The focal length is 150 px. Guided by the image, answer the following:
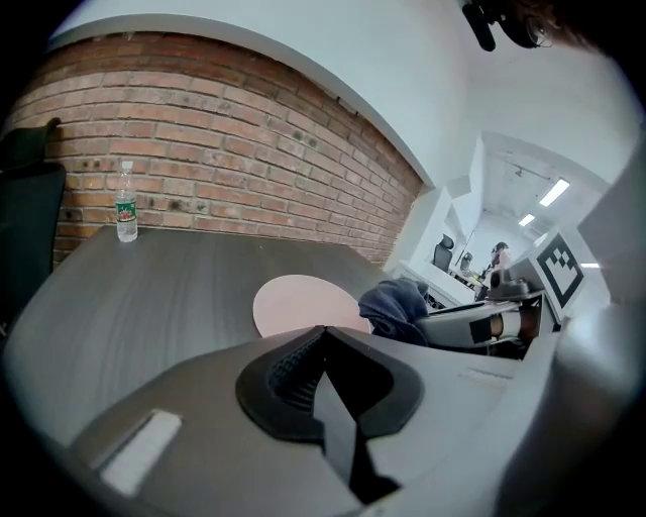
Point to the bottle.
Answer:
(126, 203)

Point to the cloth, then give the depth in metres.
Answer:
(396, 308), 0.137 metres

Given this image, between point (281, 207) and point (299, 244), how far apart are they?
0.188m

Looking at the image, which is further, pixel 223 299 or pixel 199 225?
pixel 199 225

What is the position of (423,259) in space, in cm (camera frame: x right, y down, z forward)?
(103.1, 3.9, 142.0)

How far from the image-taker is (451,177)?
1.017 metres

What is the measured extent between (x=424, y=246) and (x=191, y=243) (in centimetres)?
163.4

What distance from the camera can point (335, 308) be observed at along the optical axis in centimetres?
36.6

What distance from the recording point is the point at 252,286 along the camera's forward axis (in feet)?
1.150

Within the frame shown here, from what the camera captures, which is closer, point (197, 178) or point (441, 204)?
point (197, 178)

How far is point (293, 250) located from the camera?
618 millimetres

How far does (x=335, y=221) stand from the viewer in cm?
82.7

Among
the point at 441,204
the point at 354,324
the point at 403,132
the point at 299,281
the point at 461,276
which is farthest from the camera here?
the point at 461,276

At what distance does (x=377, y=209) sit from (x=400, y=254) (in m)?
0.564

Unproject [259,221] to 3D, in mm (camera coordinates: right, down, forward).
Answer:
(-269, -141, 600)

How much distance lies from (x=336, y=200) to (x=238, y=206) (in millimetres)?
469

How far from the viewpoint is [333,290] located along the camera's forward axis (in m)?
0.409

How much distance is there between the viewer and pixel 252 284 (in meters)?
0.358

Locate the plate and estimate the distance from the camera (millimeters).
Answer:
(298, 306), 338 millimeters

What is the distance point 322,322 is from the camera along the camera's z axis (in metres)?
0.322
